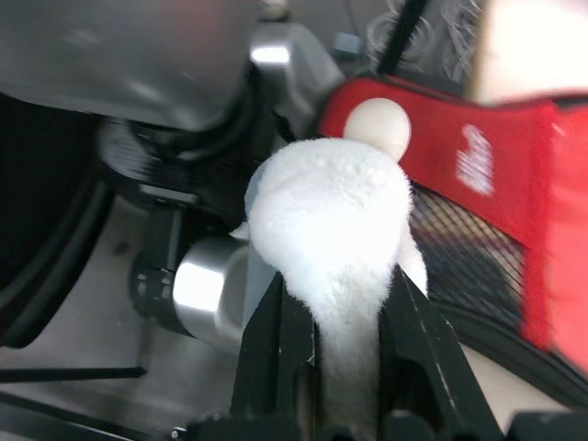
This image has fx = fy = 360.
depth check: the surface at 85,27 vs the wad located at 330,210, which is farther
surface at 85,27
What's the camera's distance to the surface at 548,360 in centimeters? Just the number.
16
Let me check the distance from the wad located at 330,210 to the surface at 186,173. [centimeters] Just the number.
24
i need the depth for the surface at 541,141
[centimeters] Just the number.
18
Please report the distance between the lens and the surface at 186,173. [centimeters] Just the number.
29
